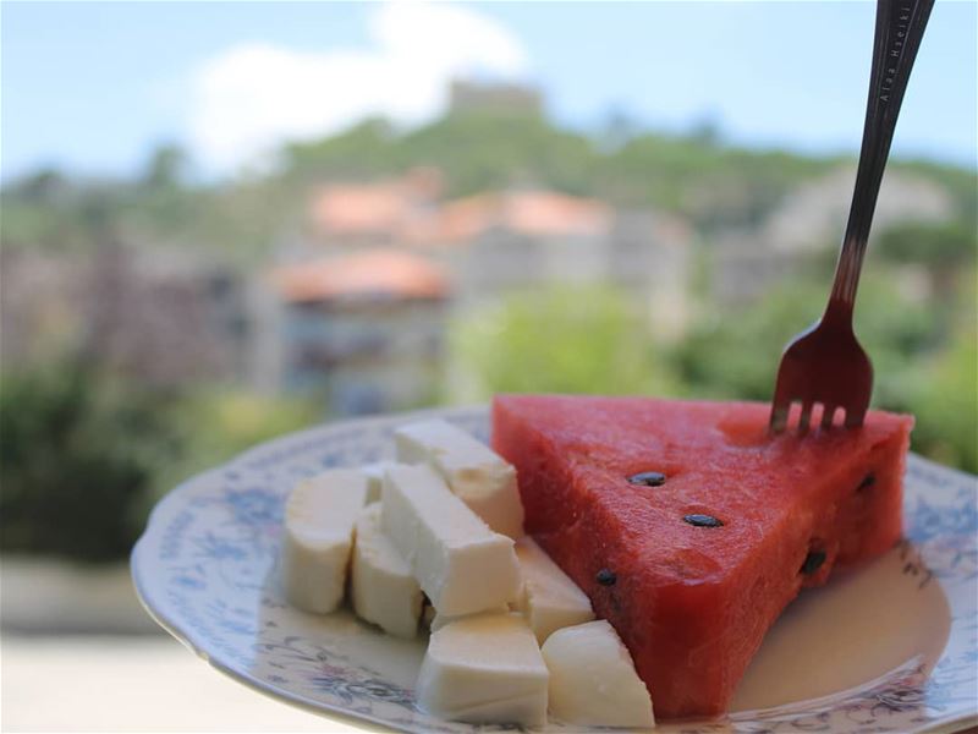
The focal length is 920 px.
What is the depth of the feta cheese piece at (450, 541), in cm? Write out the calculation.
Edge pixels: (405, 464), (495, 611)
Physical size ≈ 3.6 cm
Size in the image = sqrt((495 - 405)^2 + (611 - 464)^2) = 172 px
Distance = focal length * physical size / size in the image = 920 * 3.6 / 172 = 19.3 cm
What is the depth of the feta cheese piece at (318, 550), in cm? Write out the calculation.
Edge pixels: (340, 469), (305, 612)
Physical size ≈ 3.4 cm
Size in the image = sqrt((340 - 305)^2 + (612 - 469)^2) = 147 px
Distance = focal length * physical size / size in the image = 920 * 3.4 / 147 = 21.3 cm
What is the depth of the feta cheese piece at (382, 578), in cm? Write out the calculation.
Edge pixels: (358, 516), (414, 637)
Physical size ≈ 3.0 cm
Size in the image = sqrt((414 - 358)^2 + (637 - 516)^2) = 133 px
Distance = focal length * physical size / size in the image = 920 * 3.0 / 133 = 20.8 cm
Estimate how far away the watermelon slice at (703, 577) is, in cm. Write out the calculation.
Edge pixels: (492, 445), (910, 445)
Physical size ≈ 10.0 cm
Size in the image = 910 - 492 = 418 px
Distance = focal length * physical size / size in the image = 920 * 10.0 / 418 = 22.0 cm
